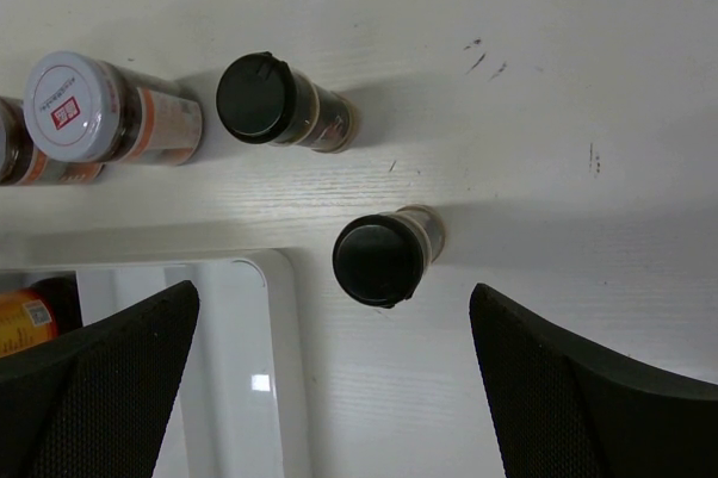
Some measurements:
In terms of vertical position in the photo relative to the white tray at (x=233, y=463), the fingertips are further up.
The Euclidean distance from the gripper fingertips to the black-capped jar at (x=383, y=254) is 56 mm.
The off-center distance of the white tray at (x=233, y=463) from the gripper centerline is 85 mm to the left.
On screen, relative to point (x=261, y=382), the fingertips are higher.
